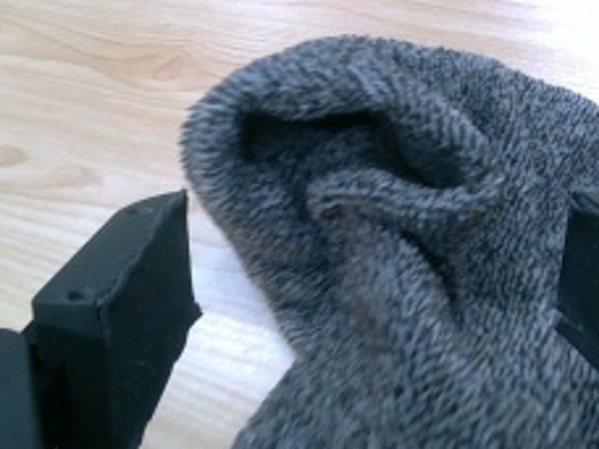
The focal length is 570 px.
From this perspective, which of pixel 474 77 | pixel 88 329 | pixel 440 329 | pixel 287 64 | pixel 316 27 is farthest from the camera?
pixel 316 27

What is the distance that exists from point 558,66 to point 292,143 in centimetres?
11.4

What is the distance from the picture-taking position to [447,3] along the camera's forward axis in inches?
9.18

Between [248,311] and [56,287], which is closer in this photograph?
[56,287]

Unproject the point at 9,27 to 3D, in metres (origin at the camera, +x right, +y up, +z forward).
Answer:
(-0.143, 0.098, 0.285)

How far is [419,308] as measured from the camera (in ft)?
0.42

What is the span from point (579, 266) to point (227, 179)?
0.09m

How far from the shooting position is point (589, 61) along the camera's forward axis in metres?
0.20

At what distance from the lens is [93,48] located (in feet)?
0.86

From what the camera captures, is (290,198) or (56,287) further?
(290,198)

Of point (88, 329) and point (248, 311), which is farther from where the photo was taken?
point (248, 311)

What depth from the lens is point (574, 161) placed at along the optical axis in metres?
0.17

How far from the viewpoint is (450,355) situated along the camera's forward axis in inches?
4.79

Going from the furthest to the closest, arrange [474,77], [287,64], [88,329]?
[474,77], [287,64], [88,329]

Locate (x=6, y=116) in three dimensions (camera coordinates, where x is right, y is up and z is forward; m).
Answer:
(-0.127, 0.047, 0.252)

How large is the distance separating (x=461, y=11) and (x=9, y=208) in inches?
7.74

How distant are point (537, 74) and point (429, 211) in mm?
101

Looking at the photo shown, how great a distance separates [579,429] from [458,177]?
0.212ft

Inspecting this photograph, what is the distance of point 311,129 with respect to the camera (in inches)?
6.26

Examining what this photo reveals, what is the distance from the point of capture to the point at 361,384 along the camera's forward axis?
133mm

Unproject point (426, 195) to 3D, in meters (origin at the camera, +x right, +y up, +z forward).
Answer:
(0.033, 0.007, 0.145)

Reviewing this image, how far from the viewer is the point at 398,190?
146mm

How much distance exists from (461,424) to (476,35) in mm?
163
